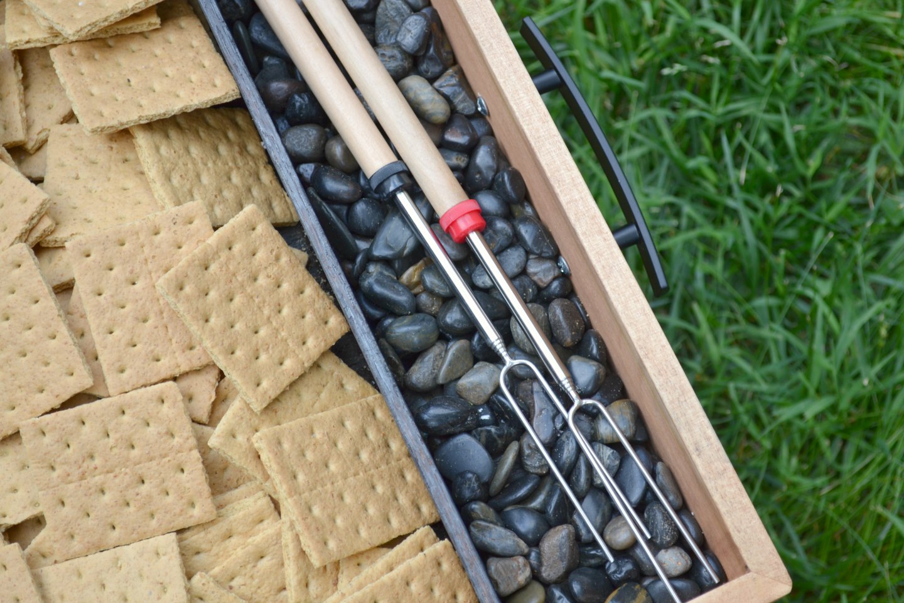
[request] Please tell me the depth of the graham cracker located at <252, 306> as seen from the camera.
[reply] 46.9 cm.
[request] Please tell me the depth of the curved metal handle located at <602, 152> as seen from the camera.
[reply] 47.7 cm.
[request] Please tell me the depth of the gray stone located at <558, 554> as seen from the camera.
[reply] 45.3 cm.
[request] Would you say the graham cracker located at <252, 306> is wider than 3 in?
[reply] No.
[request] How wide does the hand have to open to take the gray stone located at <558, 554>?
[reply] 1.6 cm.
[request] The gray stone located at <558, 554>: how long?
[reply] 2.4 cm.
